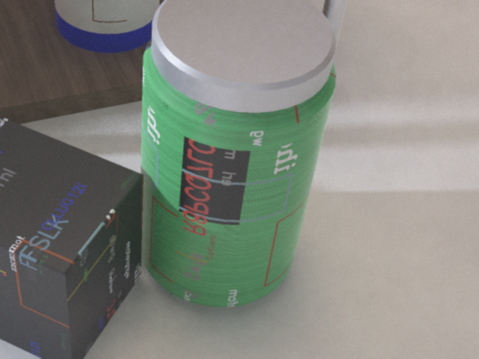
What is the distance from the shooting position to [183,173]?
0.35 meters

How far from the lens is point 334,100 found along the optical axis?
1.781 ft

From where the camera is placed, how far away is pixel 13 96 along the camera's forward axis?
492mm

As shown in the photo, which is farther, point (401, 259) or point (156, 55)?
point (401, 259)

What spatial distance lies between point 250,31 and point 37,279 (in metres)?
0.13

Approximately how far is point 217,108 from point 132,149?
17.6 cm

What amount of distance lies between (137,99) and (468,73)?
0.23 m

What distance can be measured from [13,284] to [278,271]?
0.424 feet

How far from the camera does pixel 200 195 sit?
358 millimetres

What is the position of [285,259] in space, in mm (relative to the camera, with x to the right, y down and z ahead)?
(23, 40, 412)

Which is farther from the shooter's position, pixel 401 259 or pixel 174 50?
pixel 401 259

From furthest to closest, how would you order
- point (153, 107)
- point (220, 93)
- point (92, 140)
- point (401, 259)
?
point (92, 140) → point (401, 259) → point (153, 107) → point (220, 93)

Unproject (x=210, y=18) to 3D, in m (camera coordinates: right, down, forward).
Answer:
(-0.012, -0.067, 0.344)

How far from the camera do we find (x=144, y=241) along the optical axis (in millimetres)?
416

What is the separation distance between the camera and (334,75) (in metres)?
0.36

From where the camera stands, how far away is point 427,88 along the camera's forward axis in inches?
22.11

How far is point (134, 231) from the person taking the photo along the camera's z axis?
39.2 centimetres

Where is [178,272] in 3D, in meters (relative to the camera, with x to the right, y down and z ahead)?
(-0.029, 0.045, 0.402)

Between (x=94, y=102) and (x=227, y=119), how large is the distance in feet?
0.66

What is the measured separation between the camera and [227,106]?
0.32 metres

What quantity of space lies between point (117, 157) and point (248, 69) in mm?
182

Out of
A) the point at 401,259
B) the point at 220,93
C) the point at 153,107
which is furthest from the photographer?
the point at 401,259

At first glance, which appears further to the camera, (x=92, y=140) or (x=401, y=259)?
(x=92, y=140)
